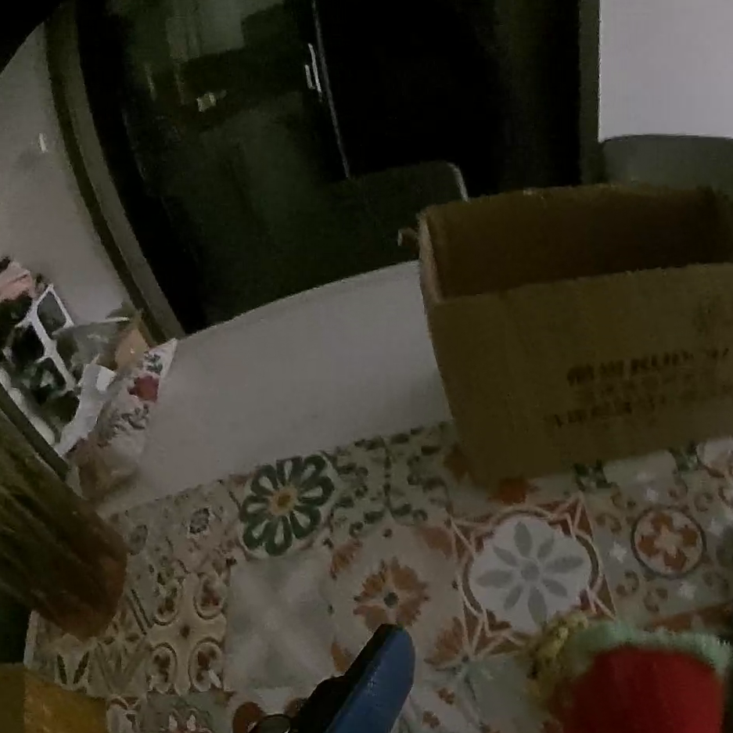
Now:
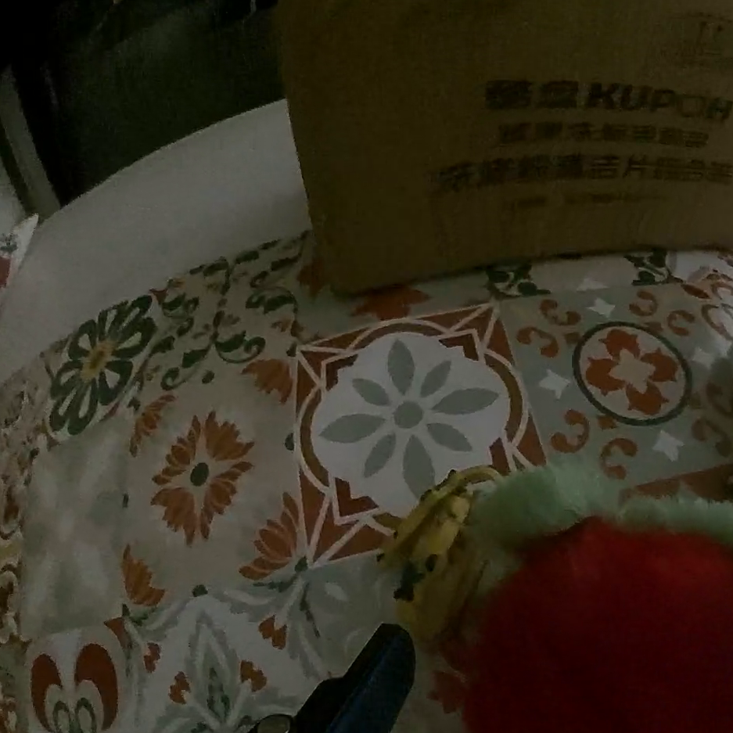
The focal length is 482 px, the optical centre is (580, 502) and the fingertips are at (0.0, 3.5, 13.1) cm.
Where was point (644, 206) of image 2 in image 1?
[678, 418]
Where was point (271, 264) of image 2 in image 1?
[420, 448]
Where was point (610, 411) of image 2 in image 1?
[652, 570]
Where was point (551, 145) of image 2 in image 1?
[610, 397]
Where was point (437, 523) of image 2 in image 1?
[550, 641]
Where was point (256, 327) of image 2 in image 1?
[418, 501]
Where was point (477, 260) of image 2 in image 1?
[570, 459]
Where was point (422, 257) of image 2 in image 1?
[533, 464]
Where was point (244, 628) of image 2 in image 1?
[426, 693]
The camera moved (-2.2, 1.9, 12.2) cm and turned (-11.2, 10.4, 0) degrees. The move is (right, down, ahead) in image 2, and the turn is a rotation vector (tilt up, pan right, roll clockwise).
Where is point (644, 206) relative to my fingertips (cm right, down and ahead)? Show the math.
Match in image 1: (678, 418)
Lens distortion: too large to triangulate
Depth ≈ 19.3 cm
Right of the camera ≈ 3.0 cm
Down from the camera ≈ -13.8 cm
From the fingertips = (right, down, depth) - fingertips = (3.0, -13.8, 19.3) - (0.0, 3.5, 13.1) = (3.0, -17.3, 6.2) cm
If I closed now, would that point be between the fingertips? no
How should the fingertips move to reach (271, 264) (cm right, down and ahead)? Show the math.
Match in image 1: (420, 448)
Lens distortion: too large to triangulate
Depth ≈ 19.2 cm
Right of the camera ≈ -16.3 cm
Down from the camera ≈ -12.6 cm
From the fingertips = (right, down, depth) - fingertips = (-16.3, -12.6, 19.2) - (0.0, 3.5, 13.1) = (-16.3, -16.1, 6.1) cm
If I closed now, would that point be between the fingertips? no
